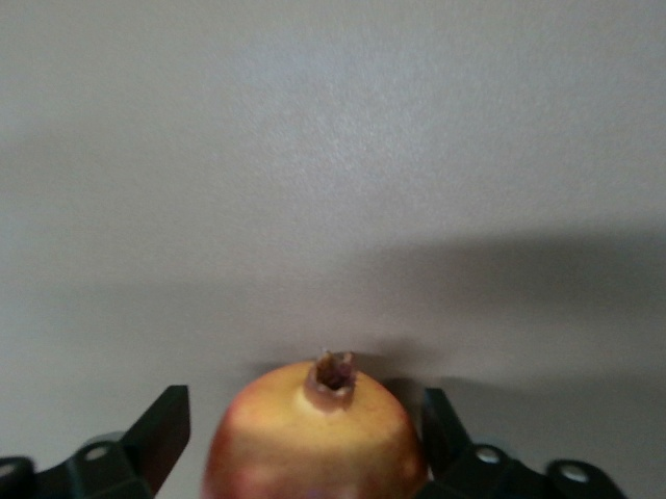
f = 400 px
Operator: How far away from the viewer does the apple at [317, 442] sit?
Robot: 11.8 cm.
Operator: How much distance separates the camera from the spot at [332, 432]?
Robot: 12.0 cm.
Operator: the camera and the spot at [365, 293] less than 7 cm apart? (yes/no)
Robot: No.
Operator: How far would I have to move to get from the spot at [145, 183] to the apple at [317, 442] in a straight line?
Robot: 13.8 cm.
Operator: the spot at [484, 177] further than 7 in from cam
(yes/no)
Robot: No.
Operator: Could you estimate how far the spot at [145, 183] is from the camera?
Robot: 18.5 cm.
